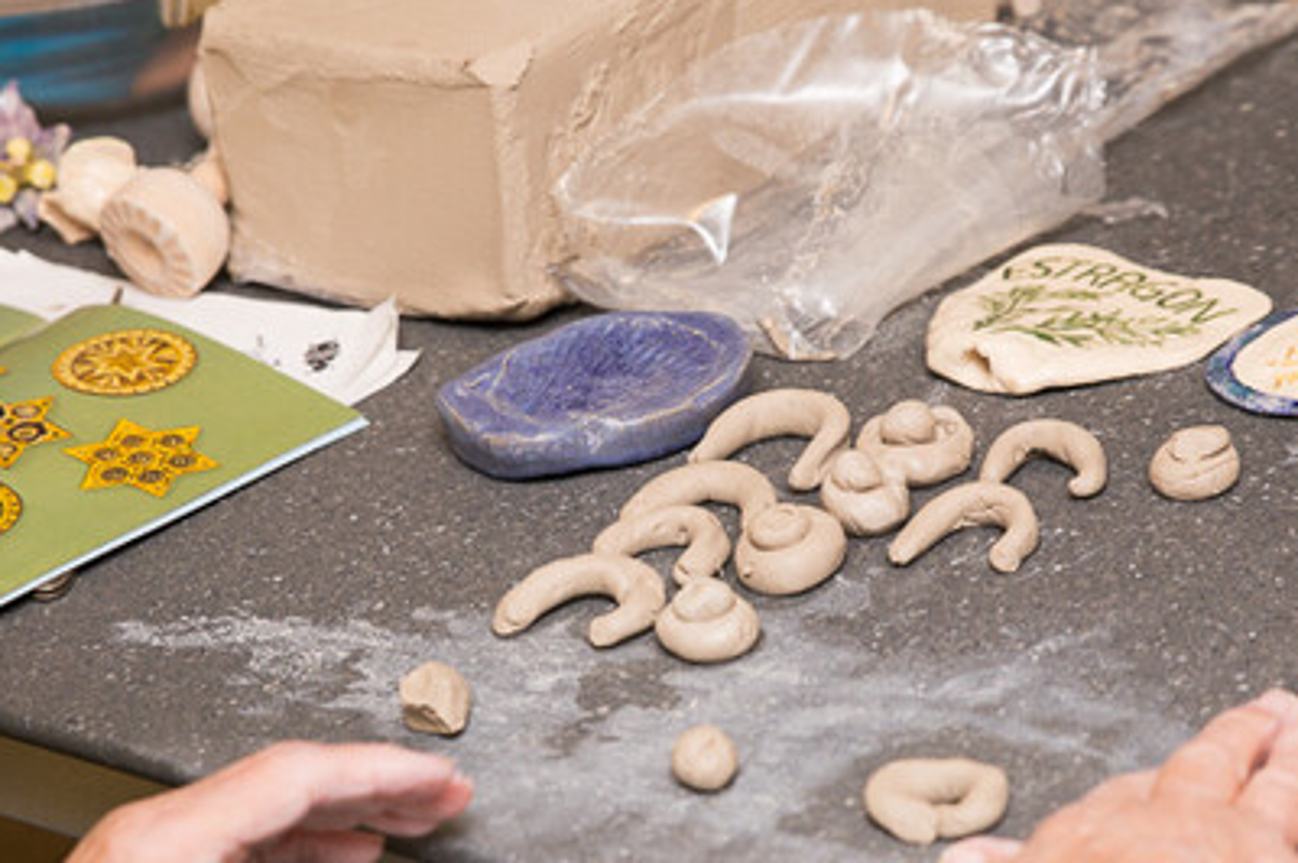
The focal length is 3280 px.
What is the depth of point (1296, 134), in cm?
127.4
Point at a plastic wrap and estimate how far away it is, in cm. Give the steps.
Location: (835, 173)
Endpoints: (569, 244), (1101, 95)
Apparent size = √((1101 − 569)² + (244 − 95)²) = 552 px
Physical size ≈ 20.4 cm
Distance = focal length × physical size / apparent size = 3280 × 20.4 / 552 = 121.2 cm
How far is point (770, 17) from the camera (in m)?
1.252
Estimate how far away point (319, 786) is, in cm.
91.0
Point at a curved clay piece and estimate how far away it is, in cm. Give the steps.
Location: (585, 582)
Endpoints: (498, 601), (663, 592)
Apparent size = √((663 − 498)² + (601 − 592)²) = 165 px
Physical size ≈ 5.1 cm
Distance = focal length × physical size / apparent size = 3280 × 5.1 / 165 = 101.4 cm
